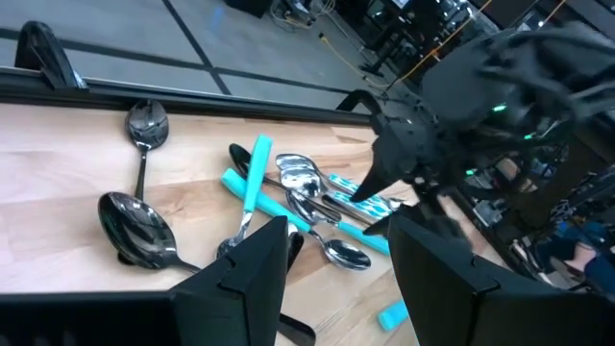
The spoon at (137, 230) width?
Around 3.7 centimetres.
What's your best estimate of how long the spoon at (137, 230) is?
Around 6.8 centimetres.
